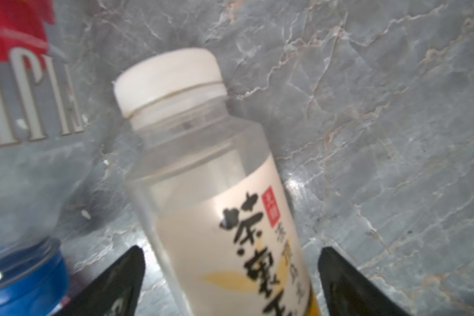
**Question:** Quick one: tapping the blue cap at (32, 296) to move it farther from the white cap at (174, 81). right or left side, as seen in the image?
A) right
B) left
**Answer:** A

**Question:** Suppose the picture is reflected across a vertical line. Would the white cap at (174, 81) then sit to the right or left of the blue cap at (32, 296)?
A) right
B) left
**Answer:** B

